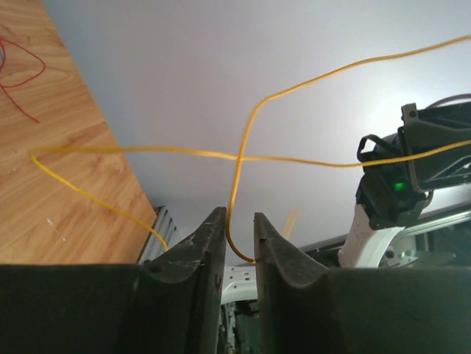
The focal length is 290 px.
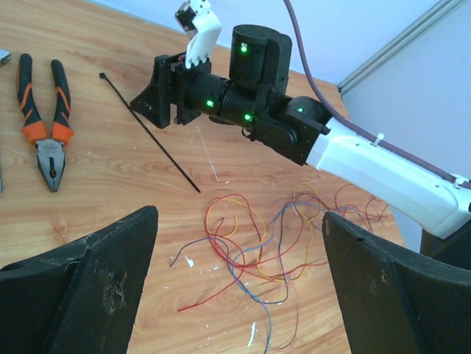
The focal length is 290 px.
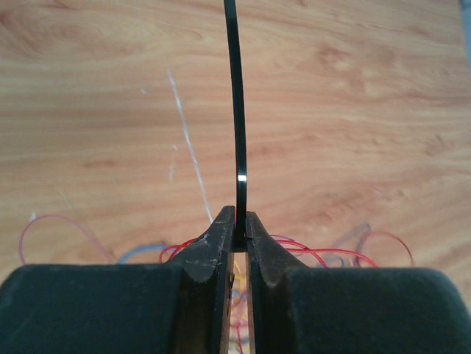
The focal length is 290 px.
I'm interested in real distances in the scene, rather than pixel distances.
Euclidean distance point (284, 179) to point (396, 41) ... 30.1 centimeters.
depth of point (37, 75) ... 20.5 centimeters.
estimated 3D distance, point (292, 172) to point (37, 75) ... 23.7 centimeters.
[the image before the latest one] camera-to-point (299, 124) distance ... 33.6 centimeters.
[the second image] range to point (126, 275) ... 11.1 centimeters.
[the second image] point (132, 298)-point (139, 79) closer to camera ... Point (132, 298).
